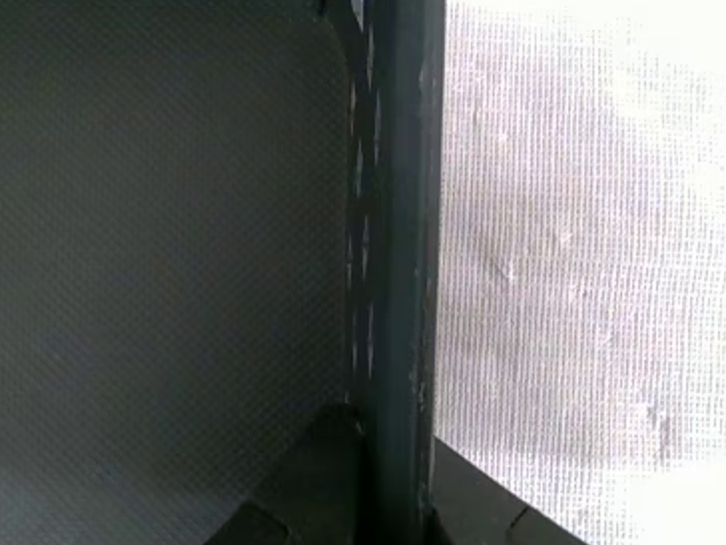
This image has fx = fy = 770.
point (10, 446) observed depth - 126 millimetres
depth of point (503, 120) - 137 millimetres
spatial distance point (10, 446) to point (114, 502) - 20 millimetres
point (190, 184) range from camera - 131 millimetres
